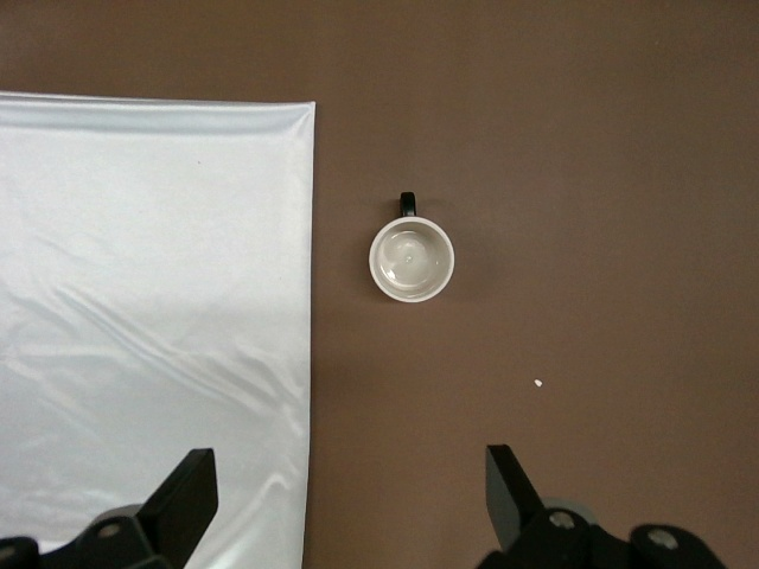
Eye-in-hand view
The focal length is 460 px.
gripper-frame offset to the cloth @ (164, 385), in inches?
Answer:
Left by 9.5 inches, down by 3.9 inches and forward by 14.2 inches.
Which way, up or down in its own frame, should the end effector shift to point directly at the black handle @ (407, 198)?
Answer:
Up.
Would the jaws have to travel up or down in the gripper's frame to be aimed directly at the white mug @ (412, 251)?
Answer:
Up.
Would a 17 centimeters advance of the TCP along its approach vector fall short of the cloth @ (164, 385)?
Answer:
Yes.
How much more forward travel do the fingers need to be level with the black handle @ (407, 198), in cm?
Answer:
35.3 centimeters.
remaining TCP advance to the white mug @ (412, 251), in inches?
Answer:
13.5 inches.
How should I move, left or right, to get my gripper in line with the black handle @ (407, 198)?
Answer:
Right.
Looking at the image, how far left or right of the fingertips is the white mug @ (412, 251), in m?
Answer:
Right by 0.046 meters.
